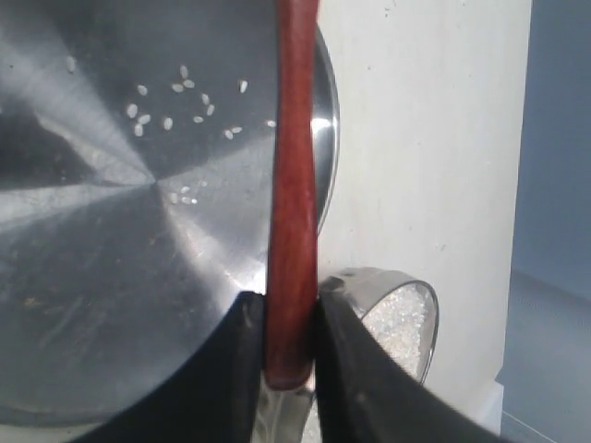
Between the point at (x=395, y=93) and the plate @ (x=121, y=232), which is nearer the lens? the plate @ (x=121, y=232)
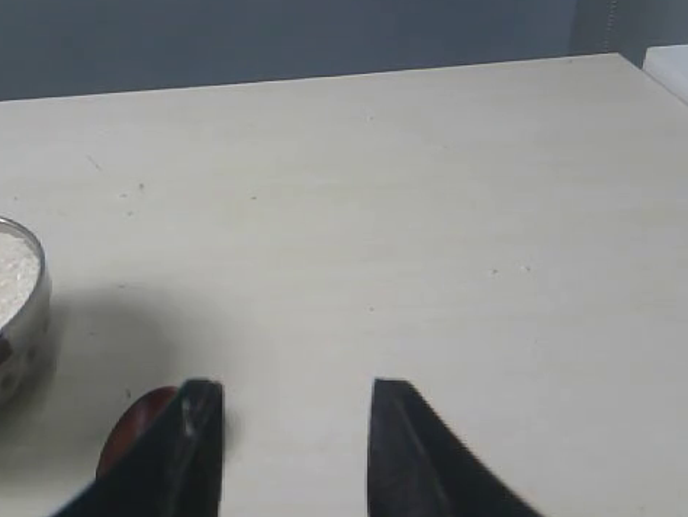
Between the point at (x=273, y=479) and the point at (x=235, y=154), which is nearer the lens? the point at (x=273, y=479)
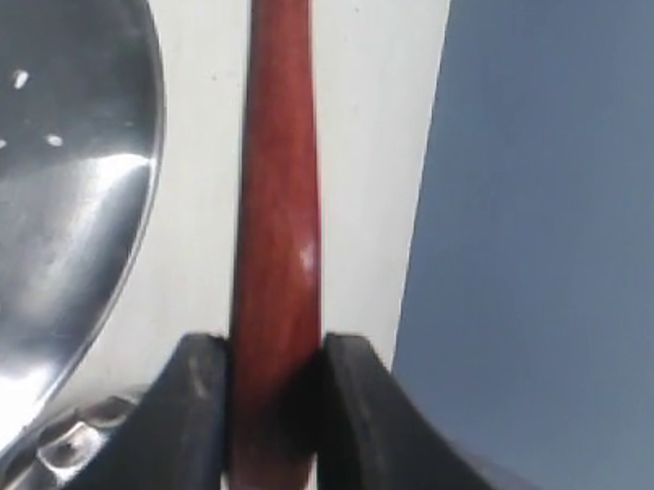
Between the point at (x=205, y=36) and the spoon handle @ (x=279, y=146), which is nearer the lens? the spoon handle @ (x=279, y=146)
